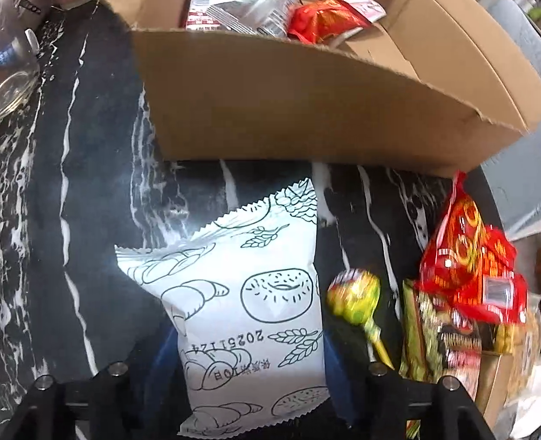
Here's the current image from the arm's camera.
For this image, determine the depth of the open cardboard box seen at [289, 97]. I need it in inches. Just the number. 3.8
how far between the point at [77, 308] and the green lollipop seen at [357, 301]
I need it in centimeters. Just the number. 14.1
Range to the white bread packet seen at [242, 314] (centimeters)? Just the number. 8.5
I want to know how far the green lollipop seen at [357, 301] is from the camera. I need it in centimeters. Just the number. 11.6
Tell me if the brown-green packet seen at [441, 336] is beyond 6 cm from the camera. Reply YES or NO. YES
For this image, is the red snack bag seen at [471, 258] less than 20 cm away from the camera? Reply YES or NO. YES
